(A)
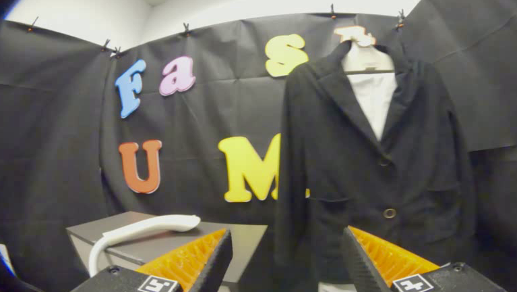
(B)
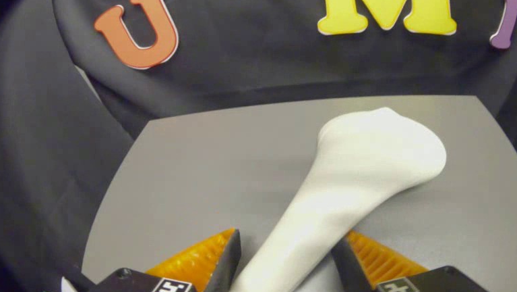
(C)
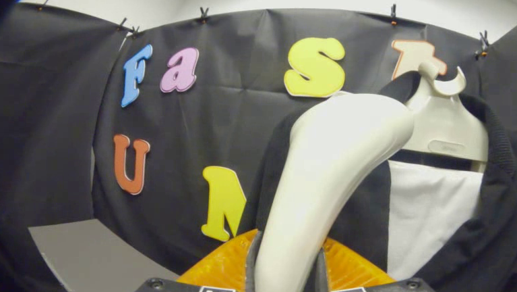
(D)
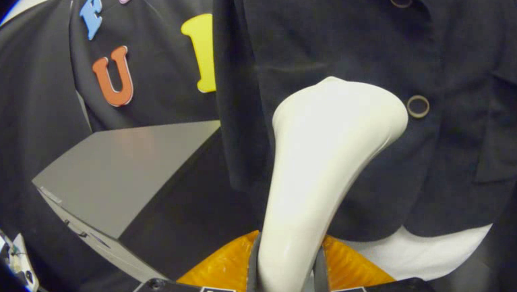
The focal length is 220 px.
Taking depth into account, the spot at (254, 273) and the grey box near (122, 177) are 31.1 cm apart.
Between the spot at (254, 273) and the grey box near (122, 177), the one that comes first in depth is the spot at (254, 273).
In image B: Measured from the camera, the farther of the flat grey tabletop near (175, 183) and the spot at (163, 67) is the spot at (163, 67).
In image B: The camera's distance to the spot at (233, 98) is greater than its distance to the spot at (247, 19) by 20.9 cm.
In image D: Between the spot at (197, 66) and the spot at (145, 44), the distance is 26.6 cm.
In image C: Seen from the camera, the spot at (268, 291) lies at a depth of 9.2 cm.
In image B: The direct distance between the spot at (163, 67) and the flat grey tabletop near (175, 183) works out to 49.5 cm.
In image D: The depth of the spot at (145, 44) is 65.9 cm.
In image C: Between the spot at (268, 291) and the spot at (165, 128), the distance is 80.1 cm.
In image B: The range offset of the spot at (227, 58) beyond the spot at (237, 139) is 30.1 cm.
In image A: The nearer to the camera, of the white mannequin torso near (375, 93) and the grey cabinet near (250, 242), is the white mannequin torso.
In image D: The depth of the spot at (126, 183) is 28.9 cm.
